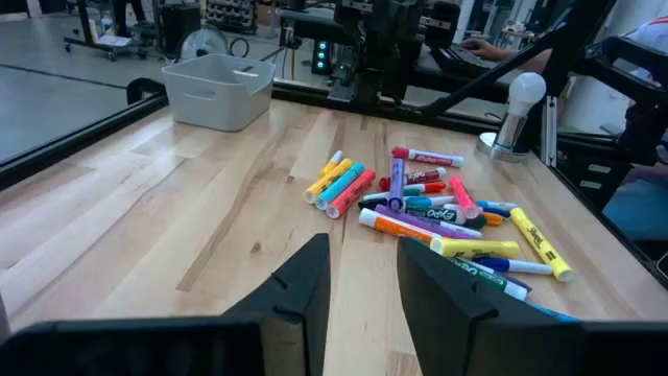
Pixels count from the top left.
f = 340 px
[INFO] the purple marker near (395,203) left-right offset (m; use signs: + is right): +0.059
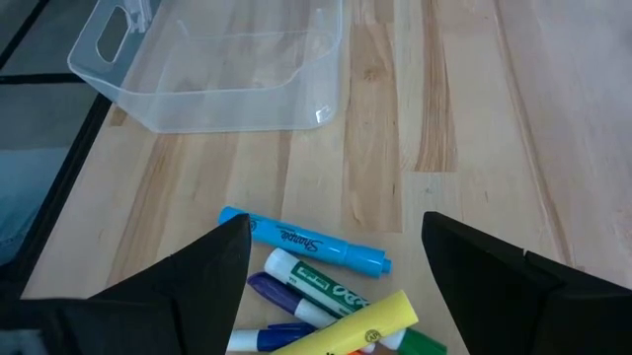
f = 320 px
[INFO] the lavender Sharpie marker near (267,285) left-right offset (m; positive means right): -0.041
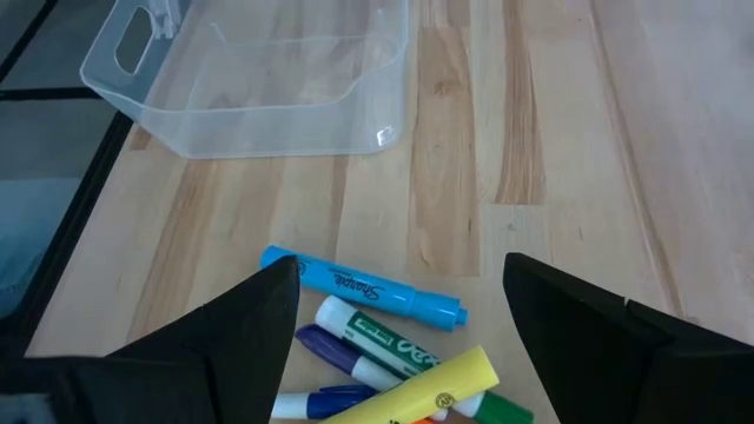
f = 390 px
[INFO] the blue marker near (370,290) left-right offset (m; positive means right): -0.013
